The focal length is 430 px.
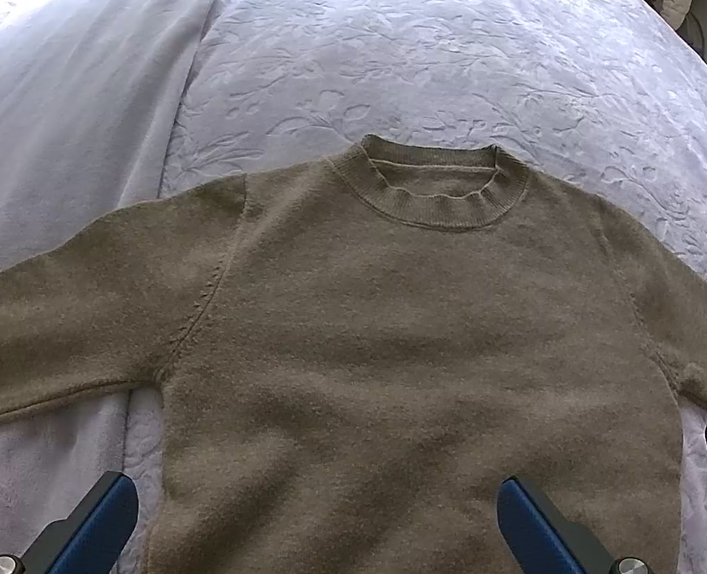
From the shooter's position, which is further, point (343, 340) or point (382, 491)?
point (343, 340)

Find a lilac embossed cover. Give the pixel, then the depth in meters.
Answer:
(451,61), 0.449 meters

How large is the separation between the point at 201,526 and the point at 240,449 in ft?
0.185

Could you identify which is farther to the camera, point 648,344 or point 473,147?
point 473,147

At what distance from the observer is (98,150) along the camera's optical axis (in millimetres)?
349

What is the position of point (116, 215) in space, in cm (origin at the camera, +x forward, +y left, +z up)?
(31.8, 19.5, 6.6)

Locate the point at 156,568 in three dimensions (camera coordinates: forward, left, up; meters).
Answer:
(0.196, 0.116, -0.165)

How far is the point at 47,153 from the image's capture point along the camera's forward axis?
344 millimetres

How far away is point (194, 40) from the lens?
443 millimetres

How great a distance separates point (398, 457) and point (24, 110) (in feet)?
1.827

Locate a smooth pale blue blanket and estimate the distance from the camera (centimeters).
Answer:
(45,118), 36.8 centimeters

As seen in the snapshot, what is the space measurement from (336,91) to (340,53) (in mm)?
74

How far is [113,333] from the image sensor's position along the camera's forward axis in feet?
0.915

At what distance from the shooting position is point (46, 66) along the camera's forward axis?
1.382 feet

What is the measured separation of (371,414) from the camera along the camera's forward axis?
268 mm

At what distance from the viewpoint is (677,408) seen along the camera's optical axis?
27.9cm

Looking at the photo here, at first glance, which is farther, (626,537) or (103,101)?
(103,101)

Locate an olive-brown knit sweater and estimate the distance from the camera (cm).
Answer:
(381, 363), 28.7 cm

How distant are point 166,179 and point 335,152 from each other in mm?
155

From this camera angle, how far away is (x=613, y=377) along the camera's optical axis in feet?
0.963
